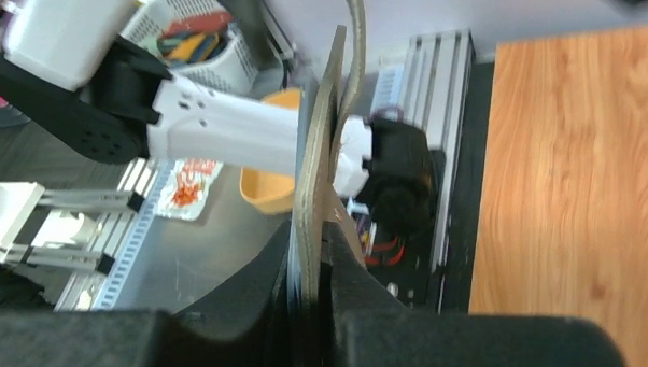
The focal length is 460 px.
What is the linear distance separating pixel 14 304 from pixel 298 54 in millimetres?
646

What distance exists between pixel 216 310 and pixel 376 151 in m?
0.363

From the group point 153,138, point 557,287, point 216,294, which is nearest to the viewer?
point 216,294

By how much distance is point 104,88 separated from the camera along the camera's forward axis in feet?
1.202

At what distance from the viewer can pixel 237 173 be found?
2.339ft

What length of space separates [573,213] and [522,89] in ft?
0.603

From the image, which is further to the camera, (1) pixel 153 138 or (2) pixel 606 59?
(2) pixel 606 59

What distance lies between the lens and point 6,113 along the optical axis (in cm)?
310.1

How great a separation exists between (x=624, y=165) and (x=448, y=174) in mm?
185

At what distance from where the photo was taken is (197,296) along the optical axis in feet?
2.026

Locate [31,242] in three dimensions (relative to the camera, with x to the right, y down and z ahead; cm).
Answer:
(-52.8, 10.7, 84.3)

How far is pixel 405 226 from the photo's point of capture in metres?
0.480

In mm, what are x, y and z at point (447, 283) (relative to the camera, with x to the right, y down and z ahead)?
(132, 107, 496)

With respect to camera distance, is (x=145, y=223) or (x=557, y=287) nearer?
(x=557, y=287)

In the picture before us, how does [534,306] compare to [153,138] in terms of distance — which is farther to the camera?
[534,306]

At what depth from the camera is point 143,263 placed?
0.697 meters

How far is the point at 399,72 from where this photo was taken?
2.232 feet

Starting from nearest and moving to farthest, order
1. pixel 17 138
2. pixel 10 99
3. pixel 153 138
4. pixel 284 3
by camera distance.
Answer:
pixel 10 99, pixel 153 138, pixel 284 3, pixel 17 138

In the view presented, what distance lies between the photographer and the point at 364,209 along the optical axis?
1.891 ft

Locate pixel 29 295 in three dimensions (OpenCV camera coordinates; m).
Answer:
(-0.514, 0.195, 0.817)

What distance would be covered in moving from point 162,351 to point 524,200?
1.711 ft

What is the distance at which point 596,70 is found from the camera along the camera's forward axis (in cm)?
54.6

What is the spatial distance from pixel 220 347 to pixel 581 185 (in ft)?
1.713
